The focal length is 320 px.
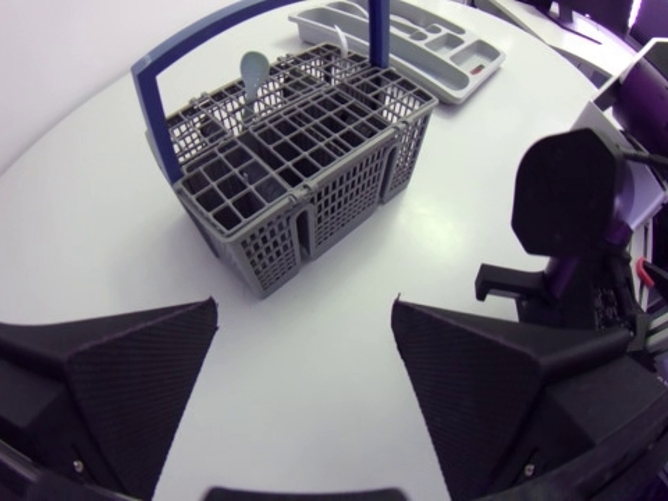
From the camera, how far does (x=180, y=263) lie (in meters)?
0.296

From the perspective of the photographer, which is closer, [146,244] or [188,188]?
[188,188]

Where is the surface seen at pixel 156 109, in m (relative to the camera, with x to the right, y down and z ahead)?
(-0.099, -0.079, 0.145)

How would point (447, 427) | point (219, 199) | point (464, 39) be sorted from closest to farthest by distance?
point (447, 427)
point (219, 199)
point (464, 39)

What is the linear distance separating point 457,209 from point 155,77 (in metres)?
0.317

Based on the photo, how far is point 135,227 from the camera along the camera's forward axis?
31.3 centimetres

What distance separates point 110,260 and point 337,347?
26.4 cm

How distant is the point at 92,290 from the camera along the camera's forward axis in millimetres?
274

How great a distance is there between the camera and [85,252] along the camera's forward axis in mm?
294

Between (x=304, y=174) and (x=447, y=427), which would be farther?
(x=304, y=174)

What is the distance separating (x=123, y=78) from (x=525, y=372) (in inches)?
28.99

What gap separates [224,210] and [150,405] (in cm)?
14.3

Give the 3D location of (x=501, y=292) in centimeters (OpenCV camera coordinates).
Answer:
(12.6, 3.3, 21.2)

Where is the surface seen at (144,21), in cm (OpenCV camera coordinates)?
(-38.6, -47.3, 43.6)

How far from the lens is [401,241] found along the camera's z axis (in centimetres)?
31.6

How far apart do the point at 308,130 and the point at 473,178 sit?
23.8cm

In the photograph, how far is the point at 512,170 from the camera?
371mm

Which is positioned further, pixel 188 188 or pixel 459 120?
pixel 459 120

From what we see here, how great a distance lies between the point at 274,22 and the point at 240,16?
0.575 m

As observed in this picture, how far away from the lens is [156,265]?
11.56 inches

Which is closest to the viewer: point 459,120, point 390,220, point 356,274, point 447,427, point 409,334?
point 447,427

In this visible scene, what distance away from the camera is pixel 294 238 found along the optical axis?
0.238 meters

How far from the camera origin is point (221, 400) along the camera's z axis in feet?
0.782
